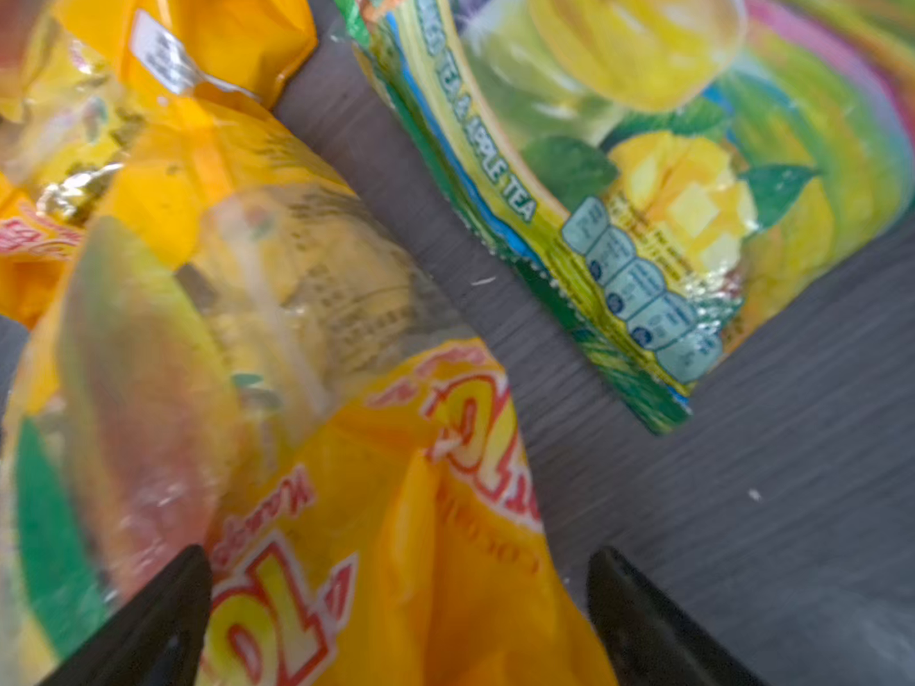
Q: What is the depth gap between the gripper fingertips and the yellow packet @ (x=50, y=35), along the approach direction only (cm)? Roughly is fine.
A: About 10 cm
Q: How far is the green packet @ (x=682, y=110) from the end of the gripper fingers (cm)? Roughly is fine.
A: About 11 cm
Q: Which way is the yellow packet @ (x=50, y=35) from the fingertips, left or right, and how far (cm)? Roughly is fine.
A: Left 11 cm
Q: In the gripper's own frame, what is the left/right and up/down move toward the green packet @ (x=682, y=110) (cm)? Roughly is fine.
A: Right 6 cm, up 8 cm
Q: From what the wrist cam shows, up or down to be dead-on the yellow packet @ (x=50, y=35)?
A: Up
